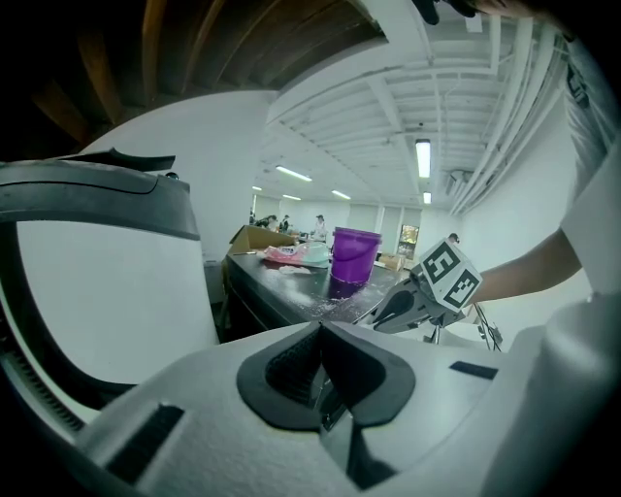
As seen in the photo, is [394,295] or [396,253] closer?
[394,295]

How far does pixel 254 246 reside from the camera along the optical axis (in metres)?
1.135

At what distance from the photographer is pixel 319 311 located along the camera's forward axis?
0.272 meters

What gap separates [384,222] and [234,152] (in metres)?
5.028

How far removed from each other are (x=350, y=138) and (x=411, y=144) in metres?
1.013

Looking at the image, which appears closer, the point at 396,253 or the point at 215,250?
the point at 215,250

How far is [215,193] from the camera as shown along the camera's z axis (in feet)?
3.735

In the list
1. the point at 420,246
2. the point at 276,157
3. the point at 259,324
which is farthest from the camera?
the point at 420,246

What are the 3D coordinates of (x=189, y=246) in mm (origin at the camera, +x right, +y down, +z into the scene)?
(-191, -3, 183)

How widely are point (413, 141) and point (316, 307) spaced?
104.67 inches

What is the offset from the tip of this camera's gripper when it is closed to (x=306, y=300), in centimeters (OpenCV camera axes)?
(-2.8, 5.9, 19.5)

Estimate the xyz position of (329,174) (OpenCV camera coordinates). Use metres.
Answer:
(0.402, -2.146, 3.980)

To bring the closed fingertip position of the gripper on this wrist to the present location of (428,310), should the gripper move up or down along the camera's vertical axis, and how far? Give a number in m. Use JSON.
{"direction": "down", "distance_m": 0.044}

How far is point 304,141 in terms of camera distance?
7.794ft

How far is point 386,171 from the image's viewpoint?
9.996ft

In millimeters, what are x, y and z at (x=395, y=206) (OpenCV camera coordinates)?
(2835, -1492, 4743)

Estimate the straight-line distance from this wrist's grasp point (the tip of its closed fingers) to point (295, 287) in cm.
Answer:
25.7

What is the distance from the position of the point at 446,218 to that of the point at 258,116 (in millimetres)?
5479

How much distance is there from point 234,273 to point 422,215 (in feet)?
18.172

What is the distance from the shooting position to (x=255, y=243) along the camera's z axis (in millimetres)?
1130

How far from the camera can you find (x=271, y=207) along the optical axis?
516.2 centimetres

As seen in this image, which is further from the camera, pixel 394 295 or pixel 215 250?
pixel 215 250

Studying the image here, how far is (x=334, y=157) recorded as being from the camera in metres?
3.004

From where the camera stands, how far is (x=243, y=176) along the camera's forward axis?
1.305 metres

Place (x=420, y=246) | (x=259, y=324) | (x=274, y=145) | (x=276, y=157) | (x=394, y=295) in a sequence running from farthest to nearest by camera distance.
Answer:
(x=420, y=246)
(x=276, y=157)
(x=274, y=145)
(x=259, y=324)
(x=394, y=295)

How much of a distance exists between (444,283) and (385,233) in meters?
5.357

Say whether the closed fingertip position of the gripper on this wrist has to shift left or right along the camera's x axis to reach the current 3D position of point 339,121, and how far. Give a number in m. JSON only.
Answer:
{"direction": "right", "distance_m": 0.344}
